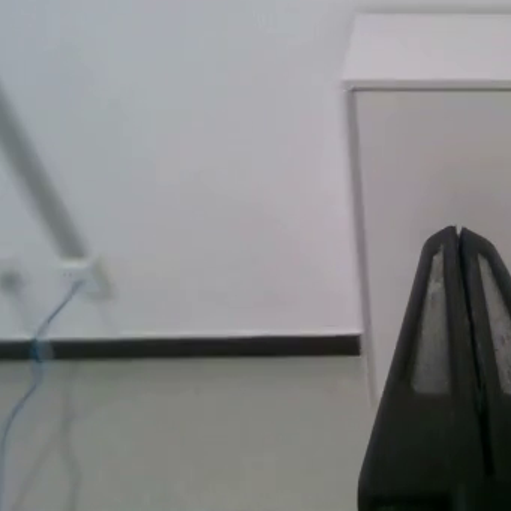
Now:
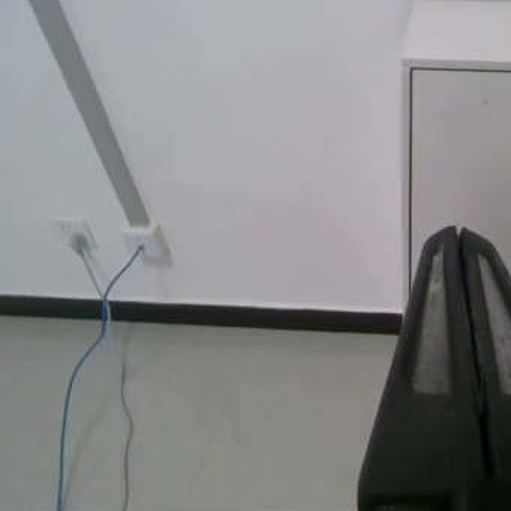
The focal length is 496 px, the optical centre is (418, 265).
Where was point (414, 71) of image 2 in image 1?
[356, 92]
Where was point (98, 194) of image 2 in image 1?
[24, 227]
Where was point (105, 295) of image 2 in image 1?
[40, 336]
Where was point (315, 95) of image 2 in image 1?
[257, 115]
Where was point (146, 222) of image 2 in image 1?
[81, 255]
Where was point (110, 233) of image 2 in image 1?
[42, 269]
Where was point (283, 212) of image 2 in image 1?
[232, 237]
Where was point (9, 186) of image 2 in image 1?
out of view
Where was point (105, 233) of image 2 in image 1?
[37, 269]
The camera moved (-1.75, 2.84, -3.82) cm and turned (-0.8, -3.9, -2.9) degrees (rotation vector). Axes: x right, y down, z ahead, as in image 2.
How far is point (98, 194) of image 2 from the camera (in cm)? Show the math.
Same point in image 1: (24, 227)
Lens distortion: small
With the camera's turn undone = (24, 227) rotated by (0.8, 3.9, 2.9) degrees = (78, 204)
Shift in x = 78 - 98 = -20 px
Pixels from centre = 78 - 418 = -340 px
Depth = (focal length × move right - pixels from centre × move ahead) / shift = (496 × (-1.75) - (-340) × (-3.82)) / (-20) = (-868 - 1298.8) / (-20) = -2166.8 / (-20) = 108.3 cm
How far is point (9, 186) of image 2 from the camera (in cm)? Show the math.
Same point in image 1: out of view, so can't triangulate
Depth ≈ 107.0 cm
